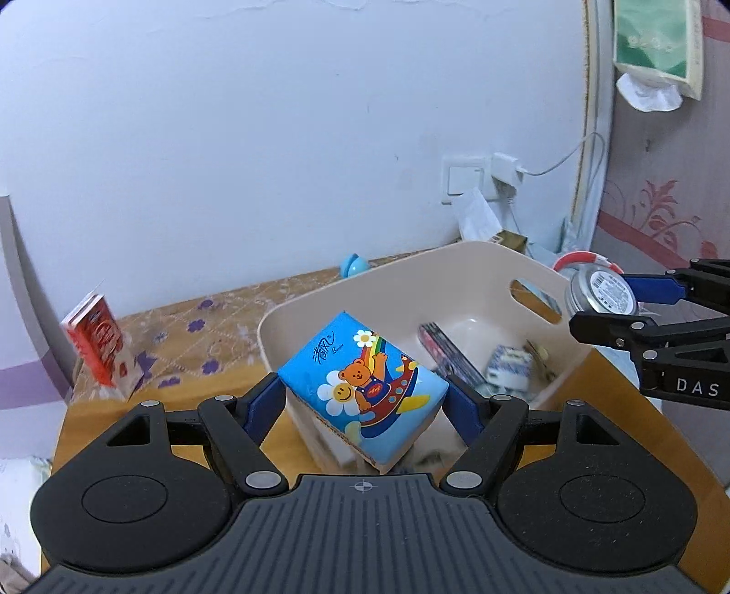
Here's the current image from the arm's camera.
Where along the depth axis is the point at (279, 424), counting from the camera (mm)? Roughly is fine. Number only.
327
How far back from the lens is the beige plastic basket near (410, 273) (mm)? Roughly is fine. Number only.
365
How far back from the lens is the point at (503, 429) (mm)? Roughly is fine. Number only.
79
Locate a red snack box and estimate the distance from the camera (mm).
(93, 344), 291 mm
